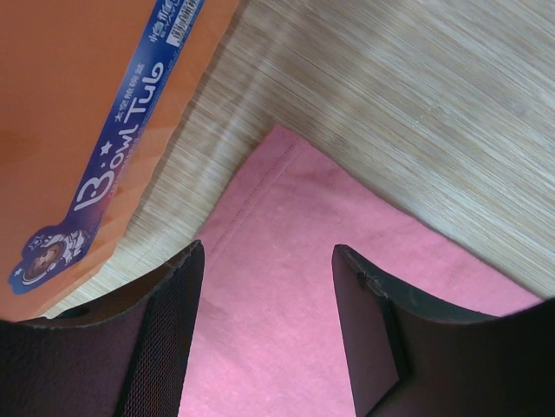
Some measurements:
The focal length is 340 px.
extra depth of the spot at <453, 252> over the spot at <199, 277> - 5.6 cm
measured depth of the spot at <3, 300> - 11.1 cm
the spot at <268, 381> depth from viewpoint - 23.8 cm
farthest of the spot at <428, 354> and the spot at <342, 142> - the spot at <342, 142>
